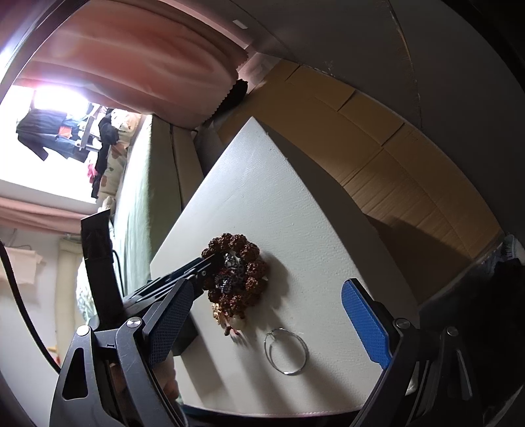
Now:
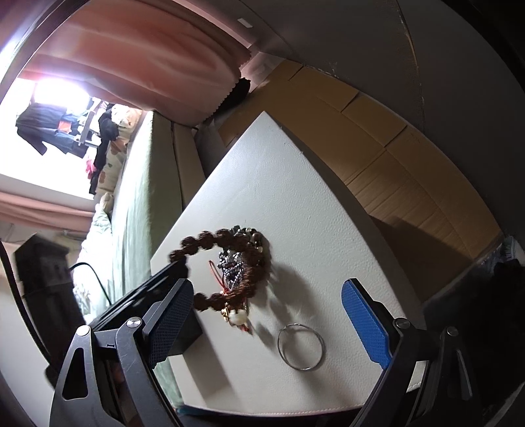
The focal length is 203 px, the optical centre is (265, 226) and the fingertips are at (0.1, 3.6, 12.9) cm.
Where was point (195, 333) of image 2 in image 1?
[192, 334]
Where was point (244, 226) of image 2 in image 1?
[234, 233]
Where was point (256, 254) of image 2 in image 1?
[246, 260]
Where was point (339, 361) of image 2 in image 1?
[327, 365]
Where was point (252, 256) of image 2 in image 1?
[242, 262]
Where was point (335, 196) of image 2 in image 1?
[317, 203]
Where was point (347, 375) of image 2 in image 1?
[337, 379]
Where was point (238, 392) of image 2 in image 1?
[231, 393]
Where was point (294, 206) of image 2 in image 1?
[279, 213]
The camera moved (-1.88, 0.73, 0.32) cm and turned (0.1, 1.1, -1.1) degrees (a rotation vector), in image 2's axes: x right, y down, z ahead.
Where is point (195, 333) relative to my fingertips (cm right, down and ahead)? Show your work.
Match in image 1: (192, 334)
Lens distortion: too large to triangulate
Depth by eye ≈ 26.5 cm
Right of the camera ≈ -10.7 cm
Down from the camera ≈ 16.4 cm
From the fingertips = (right, down, depth) − fingertips = (-10.7, 16.4, 26.5) − (0.1, 3.6, 12.9) = (-10.8, 12.8, 13.6) cm
Between the fingers? no
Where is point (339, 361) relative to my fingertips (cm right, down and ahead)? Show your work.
Match in image 1: (327, 365)
Lens distortion: too large to triangulate
Depth by eye ≈ 13.8 cm
Right of the camera ≈ 6.3 cm
Down from the camera ≈ 11.6 cm
From the fingertips = (right, down, depth) − fingertips = (6.3, 11.6, 13.8) − (0.1, 3.6, 12.9) = (6.2, 8.0, 0.9) cm
Between the fingers? no
